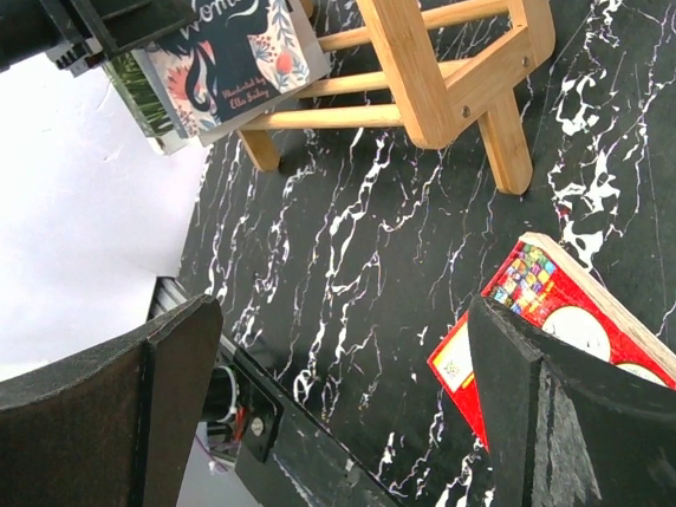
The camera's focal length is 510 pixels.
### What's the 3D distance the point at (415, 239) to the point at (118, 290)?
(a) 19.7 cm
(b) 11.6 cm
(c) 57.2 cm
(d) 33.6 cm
(c) 57.2 cm

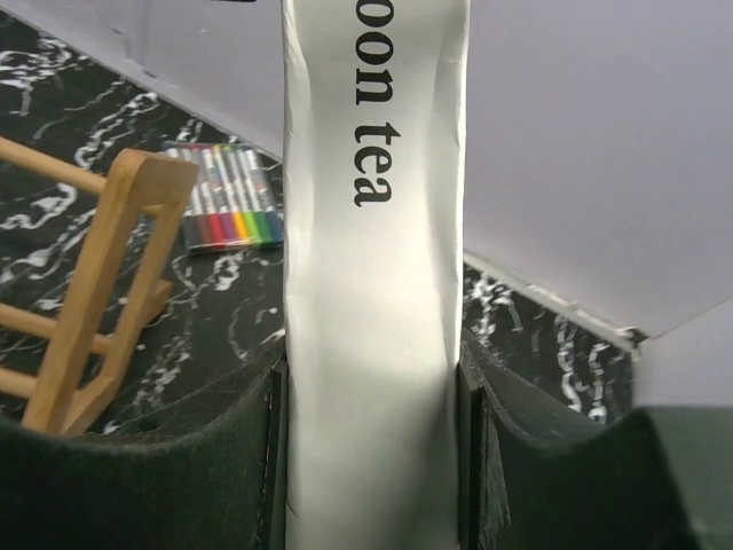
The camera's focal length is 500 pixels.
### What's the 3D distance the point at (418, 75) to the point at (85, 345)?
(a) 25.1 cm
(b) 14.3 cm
(a) 25.1 cm

